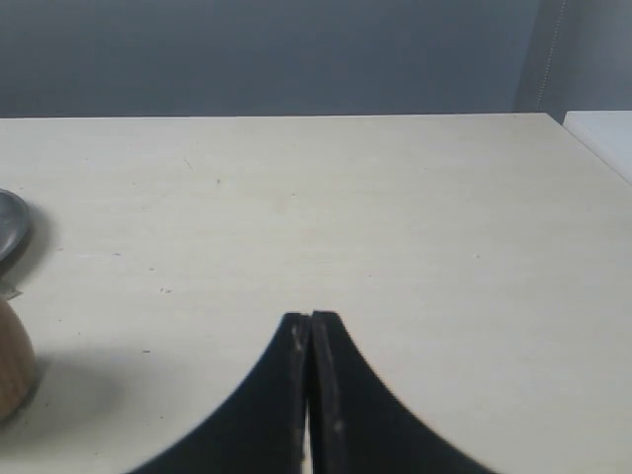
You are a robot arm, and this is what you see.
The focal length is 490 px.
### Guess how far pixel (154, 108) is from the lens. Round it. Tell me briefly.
The camera sees pixel (154, 108) at a depth of 0.93 metres.

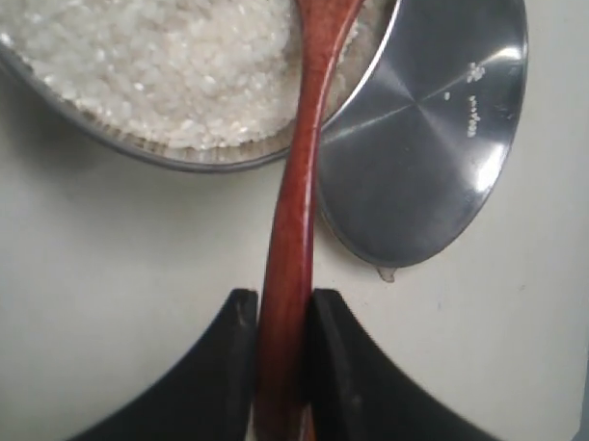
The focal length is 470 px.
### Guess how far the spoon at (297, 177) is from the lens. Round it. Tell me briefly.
The camera sees the spoon at (297, 177) at a depth of 0.11 metres.

